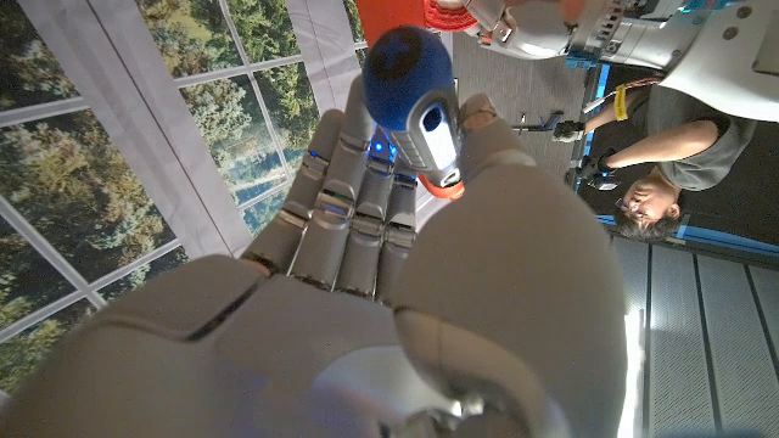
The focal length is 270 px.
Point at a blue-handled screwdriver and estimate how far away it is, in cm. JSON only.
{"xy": [414, 111], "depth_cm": 8.9}
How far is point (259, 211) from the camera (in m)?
0.534
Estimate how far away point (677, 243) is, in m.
1.609
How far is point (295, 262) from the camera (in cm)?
10.1
